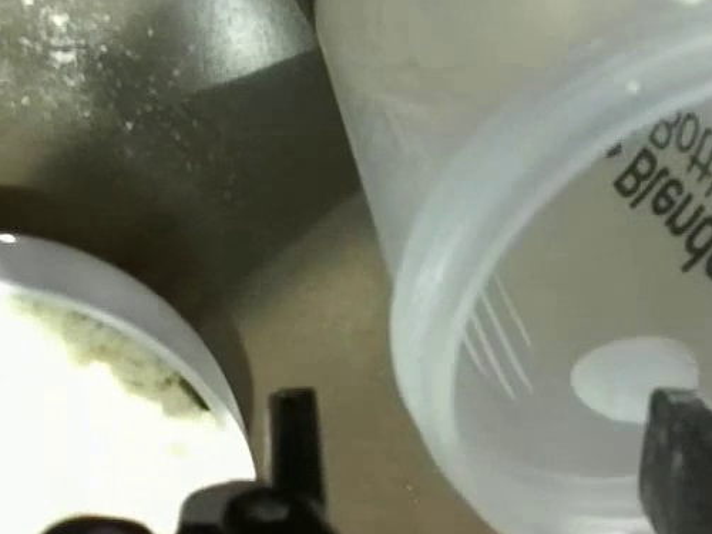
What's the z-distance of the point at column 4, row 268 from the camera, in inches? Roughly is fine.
Approx. 10 inches

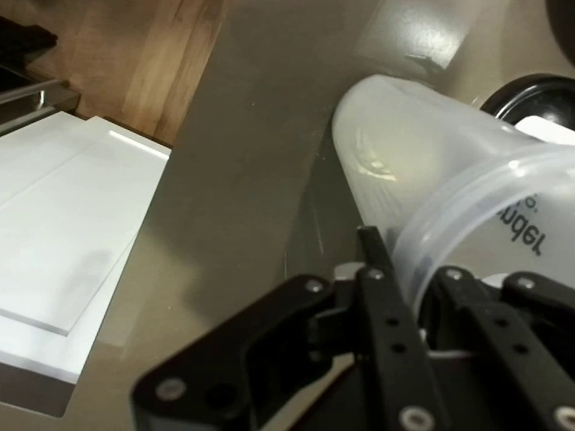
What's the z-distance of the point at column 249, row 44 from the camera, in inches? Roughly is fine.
Approx. 11 inches

